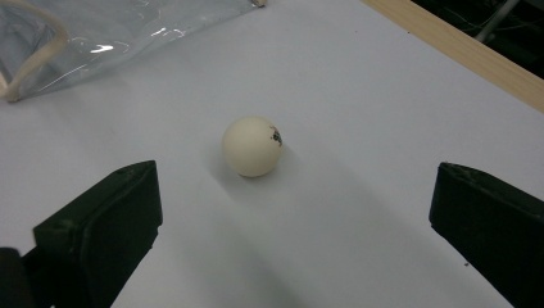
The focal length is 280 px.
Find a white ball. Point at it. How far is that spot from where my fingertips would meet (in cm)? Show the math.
Where the fingertips would meet: at (293, 169), depth: about 11.2 cm
White ball: at (252, 144), depth: about 17.0 cm
Ahead = object depth - fingertip depth = 17.0 - 11.2 = 5.8 cm
Right of the fingertips: about -2.1 cm
Down from the fingertips: about -1.2 cm
Distance = sqrt(ahead^2 + right^2 + down^2) = sqrt(5.8^2 + (-2.1)^2 + (-1.2)^2) = 6.3 cm
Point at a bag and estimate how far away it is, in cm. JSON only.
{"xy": [135, 27], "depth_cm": 26.2}
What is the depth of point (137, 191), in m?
0.07
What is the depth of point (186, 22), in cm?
27.3
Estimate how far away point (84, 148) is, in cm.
19.4
